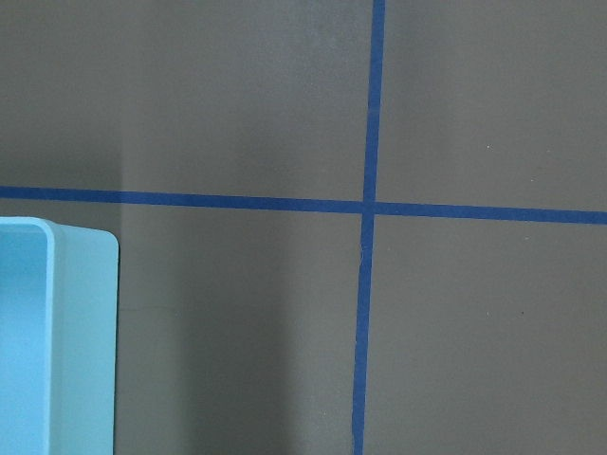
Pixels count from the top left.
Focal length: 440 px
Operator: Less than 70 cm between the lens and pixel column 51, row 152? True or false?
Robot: true
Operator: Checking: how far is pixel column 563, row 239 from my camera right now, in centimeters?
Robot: It's about 35.7 cm away.
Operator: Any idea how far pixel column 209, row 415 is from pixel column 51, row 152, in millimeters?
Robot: roughly 262 mm
